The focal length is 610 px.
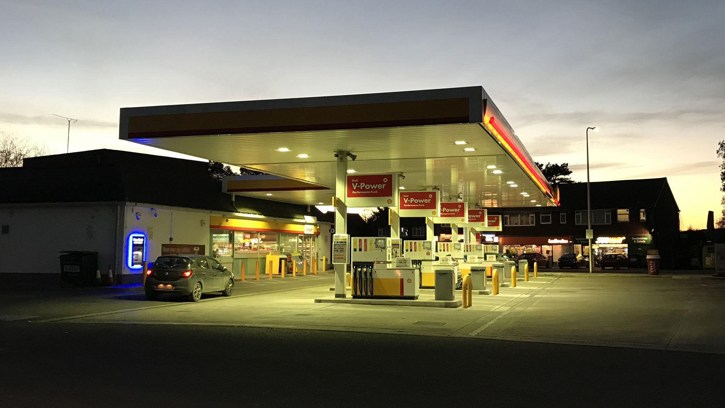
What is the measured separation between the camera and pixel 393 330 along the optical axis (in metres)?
12.6

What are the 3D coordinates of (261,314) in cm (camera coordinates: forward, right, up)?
(1553, -258, -281)

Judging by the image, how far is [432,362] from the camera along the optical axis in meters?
8.98

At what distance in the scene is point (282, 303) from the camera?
60.8 feet

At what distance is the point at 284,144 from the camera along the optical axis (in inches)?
721

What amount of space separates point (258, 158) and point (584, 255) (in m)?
50.0

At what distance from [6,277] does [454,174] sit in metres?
19.7

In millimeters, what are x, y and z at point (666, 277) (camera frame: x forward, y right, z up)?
(36625, 18299, -4424)

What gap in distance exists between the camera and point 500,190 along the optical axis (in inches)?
1233

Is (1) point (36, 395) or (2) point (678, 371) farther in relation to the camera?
(2) point (678, 371)

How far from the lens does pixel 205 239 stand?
3036cm

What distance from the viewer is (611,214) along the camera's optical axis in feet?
197

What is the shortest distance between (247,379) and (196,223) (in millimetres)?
23019

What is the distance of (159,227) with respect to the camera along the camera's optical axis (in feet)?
88.3

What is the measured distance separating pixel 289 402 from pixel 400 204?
18.9 metres

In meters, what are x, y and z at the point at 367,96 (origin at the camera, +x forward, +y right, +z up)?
(15.09, 0.13, 2.67)

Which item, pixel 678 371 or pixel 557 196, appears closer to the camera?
pixel 678 371

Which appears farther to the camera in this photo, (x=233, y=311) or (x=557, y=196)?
(x=557, y=196)

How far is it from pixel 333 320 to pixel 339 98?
549cm

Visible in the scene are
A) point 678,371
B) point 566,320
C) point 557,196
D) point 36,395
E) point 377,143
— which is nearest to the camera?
point 36,395

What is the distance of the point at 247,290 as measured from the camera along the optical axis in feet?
79.0

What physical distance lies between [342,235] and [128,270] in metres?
11.2

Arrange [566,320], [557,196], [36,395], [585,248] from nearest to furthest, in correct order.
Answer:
[36,395], [566,320], [557,196], [585,248]
